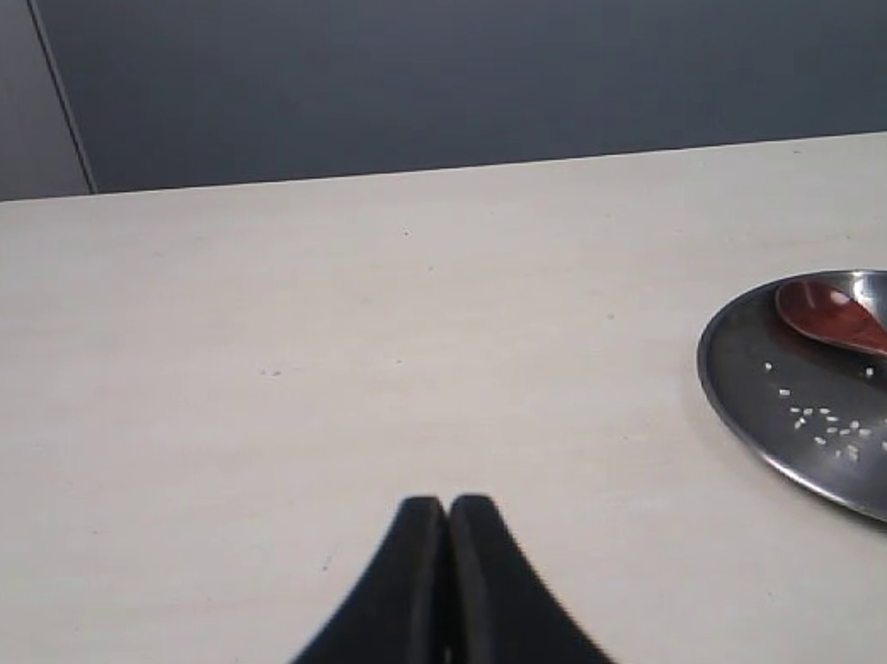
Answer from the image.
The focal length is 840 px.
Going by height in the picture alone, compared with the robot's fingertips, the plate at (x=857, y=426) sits higher.
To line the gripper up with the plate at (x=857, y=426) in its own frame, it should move 19.9 centimeters to the right and 10.9 centimeters down.
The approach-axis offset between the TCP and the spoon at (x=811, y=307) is 34.8 centimeters.
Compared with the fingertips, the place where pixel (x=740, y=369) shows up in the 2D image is higher.
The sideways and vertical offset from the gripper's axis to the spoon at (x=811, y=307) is 20.8 centimeters to the right and 7.9 centimeters down.
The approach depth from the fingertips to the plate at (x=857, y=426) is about 26.1 centimeters.
